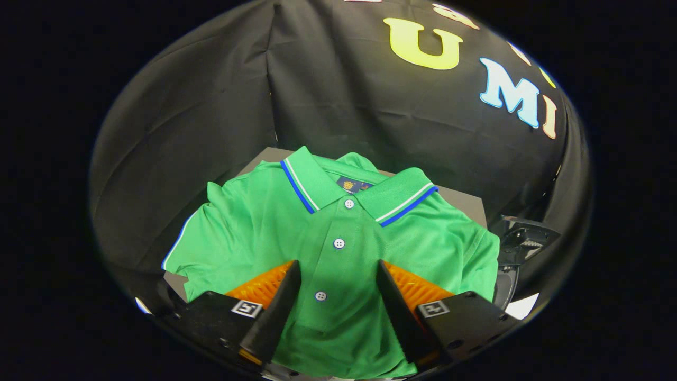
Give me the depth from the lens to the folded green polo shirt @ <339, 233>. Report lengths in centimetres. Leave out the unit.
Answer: 14.4
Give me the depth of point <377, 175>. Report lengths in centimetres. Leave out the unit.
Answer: 20.2
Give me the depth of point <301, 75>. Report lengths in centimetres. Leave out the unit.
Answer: 49.5
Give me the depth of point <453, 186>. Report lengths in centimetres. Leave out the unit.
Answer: 74.1
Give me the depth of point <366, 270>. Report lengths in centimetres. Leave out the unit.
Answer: 12.3
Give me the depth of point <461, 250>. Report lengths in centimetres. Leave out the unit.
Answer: 12.3
